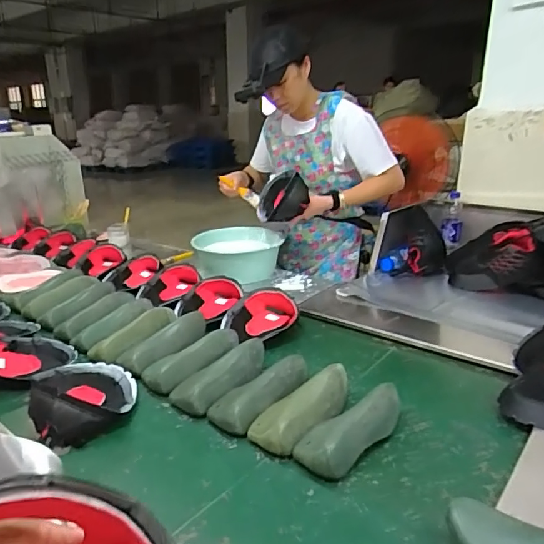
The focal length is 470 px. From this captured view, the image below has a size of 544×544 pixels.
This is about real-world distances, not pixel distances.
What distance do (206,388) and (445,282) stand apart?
92.1 cm

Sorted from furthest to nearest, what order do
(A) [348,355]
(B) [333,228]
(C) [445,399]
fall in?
1. (B) [333,228]
2. (A) [348,355]
3. (C) [445,399]

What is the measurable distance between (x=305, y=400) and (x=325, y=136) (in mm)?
1016

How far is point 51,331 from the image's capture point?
1.231 metres

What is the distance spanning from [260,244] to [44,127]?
4.187 feet

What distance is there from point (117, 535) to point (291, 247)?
1471 millimetres

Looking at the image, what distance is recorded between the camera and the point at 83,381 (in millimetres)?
956

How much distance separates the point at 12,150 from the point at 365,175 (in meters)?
1.618

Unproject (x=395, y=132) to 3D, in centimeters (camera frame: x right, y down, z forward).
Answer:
(63.5, -72.6, 259.5)

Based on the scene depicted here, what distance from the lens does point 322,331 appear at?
128.8 cm

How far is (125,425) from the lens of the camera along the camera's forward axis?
85.8 centimetres

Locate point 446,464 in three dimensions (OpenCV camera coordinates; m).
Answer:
(0.283, 0.318, 0.799)

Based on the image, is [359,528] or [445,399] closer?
[359,528]

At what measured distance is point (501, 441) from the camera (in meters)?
0.863

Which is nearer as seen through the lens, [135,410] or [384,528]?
[384,528]

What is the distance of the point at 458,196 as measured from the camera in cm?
176.5

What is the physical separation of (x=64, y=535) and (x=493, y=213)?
5.540ft

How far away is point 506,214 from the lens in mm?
1662

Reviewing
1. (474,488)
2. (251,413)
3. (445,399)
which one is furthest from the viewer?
(445,399)

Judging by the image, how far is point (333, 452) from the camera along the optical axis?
760 millimetres

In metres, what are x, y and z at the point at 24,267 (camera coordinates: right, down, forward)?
(-0.851, -0.017, 1.550)

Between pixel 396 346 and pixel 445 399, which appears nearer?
pixel 445 399

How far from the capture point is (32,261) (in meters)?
1.570
